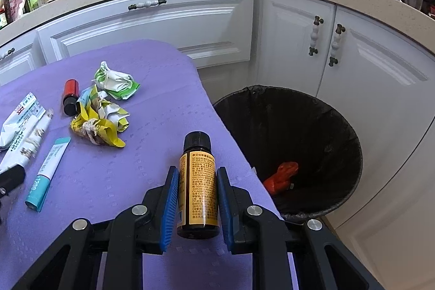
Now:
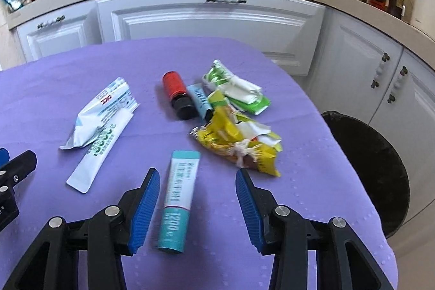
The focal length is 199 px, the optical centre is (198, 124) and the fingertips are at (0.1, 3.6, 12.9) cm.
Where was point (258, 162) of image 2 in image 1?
[99, 135]
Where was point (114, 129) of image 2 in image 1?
[24, 130]
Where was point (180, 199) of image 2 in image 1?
[44, 169]
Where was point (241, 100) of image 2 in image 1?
[113, 90]
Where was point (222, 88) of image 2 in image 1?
[101, 83]
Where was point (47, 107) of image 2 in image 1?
out of view
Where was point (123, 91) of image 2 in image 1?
[32, 102]
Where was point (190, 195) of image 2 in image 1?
[53, 168]
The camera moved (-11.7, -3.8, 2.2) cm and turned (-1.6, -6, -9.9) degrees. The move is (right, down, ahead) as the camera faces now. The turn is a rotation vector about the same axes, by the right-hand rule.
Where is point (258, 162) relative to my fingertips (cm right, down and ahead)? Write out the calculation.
Match in image 1: (99, 135)
Lens distortion: too large to triangulate
Depth ≈ 14.8 cm
Right of the camera ≈ 4.7 cm
Down from the camera ≈ 2.9 cm
Offset = (right, down, depth) - fingertips = (4.7, 2.9, 14.8) - (0.1, 3.6, 12.9) = (4.6, -0.7, 1.9) cm
Between the fingers? no
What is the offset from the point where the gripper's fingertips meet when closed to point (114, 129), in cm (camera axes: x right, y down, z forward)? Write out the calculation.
Match in image 1: (24, 130)
Lens distortion: too large to triangulate
Depth ≈ 17.7 cm
Right of the camera ≈ -8.0 cm
Down from the camera ≈ 0.4 cm
Offset = (right, down, depth) - fingertips = (-8.0, 0.4, 17.7) - (0.1, 3.6, 12.9) = (-8.1, -3.2, 4.8) cm
Between the fingers? no
